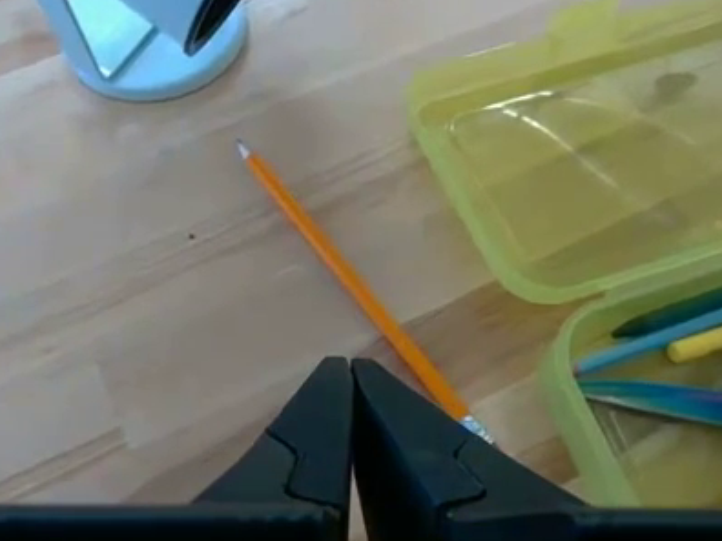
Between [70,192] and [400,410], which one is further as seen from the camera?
[70,192]

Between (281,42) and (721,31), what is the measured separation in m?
0.242

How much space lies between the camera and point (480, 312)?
269 millimetres

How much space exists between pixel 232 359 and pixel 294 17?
0.200 meters

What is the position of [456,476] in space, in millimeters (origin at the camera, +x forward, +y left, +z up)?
(65, -10, -22)

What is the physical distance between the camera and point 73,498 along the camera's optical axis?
22.4 centimetres

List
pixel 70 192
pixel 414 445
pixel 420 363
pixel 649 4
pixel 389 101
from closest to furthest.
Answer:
pixel 414 445
pixel 420 363
pixel 70 192
pixel 389 101
pixel 649 4

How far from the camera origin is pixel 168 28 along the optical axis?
9.32 inches

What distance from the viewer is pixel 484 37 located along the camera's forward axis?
1.102 ft

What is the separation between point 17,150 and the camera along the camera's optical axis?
28.7cm

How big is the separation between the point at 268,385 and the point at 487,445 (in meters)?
0.186

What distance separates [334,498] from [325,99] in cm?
27.7

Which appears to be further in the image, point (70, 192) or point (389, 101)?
point (389, 101)

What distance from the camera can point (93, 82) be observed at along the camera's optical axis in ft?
0.973

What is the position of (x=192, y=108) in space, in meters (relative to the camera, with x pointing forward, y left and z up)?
(0.304, 0.089, 0.085)

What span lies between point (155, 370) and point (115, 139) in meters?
0.126

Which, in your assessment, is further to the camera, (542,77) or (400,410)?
(542,77)

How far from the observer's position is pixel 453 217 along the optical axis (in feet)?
0.947

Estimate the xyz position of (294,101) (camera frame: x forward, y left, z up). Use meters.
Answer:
(0.311, 0.036, 0.089)

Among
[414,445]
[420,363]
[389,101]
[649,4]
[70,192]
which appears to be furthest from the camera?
[649,4]

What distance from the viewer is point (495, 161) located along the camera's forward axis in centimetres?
30.3

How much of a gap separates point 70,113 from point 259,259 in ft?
0.437

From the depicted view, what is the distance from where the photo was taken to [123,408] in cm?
24.0
